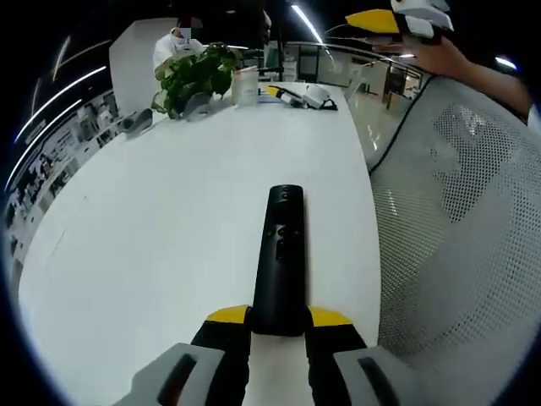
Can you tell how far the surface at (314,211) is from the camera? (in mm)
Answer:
191mm
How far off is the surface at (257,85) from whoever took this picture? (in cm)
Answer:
47.5cm
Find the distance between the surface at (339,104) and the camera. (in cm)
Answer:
51.4cm
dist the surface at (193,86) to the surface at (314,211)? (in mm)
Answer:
595mm
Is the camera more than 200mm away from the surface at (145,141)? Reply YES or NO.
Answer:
YES
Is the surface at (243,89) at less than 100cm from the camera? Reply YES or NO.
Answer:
YES
